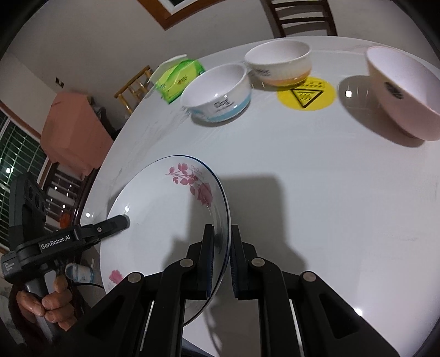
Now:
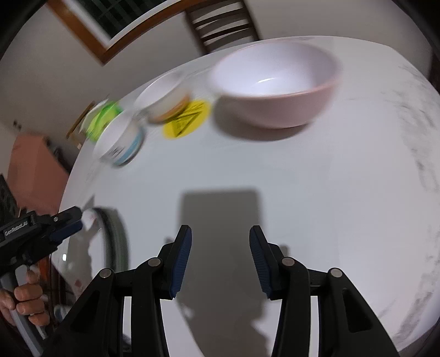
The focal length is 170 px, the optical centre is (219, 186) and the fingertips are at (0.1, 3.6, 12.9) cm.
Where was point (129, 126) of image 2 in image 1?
[245, 78]
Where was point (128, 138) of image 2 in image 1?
[240, 93]
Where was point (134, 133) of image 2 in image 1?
[247, 89]
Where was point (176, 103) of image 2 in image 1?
[300, 73]
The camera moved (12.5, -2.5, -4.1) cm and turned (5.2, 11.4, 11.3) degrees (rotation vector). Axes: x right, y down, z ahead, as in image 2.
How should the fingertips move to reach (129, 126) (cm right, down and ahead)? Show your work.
Match in image 1: (245, 78)
Lens distortion: too large to triangulate
Estimated depth ~ 25.5 cm
Right of the camera ~ -15.8 cm
Down from the camera ~ -10.7 cm
Offset = (right, down, depth) - fingertips = (-15.8, -10.7, 25.5) - (0.1, 3.6, 12.9) = (-15.9, -14.3, 12.6) cm
Between the fingers? no
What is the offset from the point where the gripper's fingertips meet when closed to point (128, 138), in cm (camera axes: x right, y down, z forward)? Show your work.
Match in image 1: (240, 93)
Lens distortion: too large to triangulate
Estimated depth ~ 26.0 cm
Right of the camera ~ -16.1 cm
Down from the camera ~ -8.5 cm
Offset = (right, down, depth) - fingertips = (-16.1, -8.5, 26.0) - (0.1, 3.6, 12.9) = (-16.2, -12.1, 13.1) cm
Between the fingers? no
